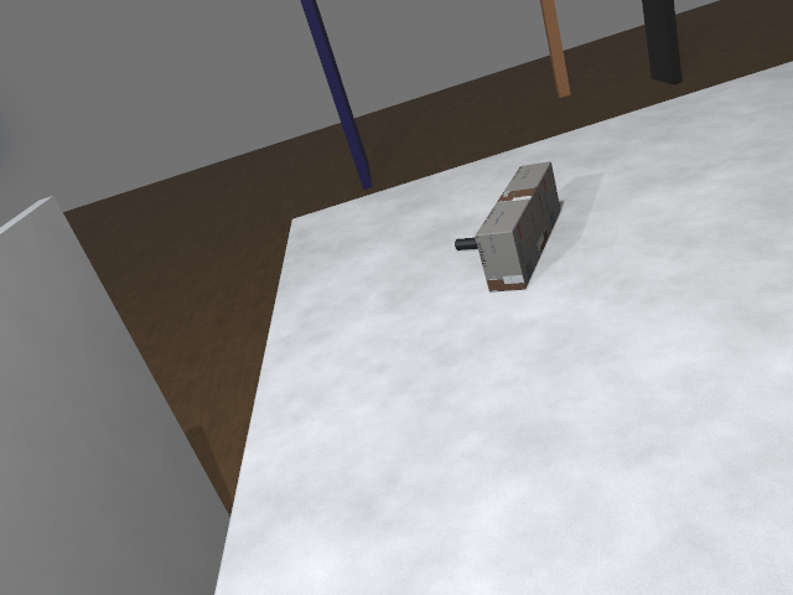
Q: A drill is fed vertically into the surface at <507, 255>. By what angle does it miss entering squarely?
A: 90°
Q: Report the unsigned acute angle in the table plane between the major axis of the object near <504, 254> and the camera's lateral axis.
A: 67°
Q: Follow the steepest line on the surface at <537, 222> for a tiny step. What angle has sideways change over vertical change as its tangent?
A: 0°
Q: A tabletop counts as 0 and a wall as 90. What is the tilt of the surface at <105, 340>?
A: 90°
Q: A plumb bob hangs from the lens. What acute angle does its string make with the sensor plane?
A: 25°
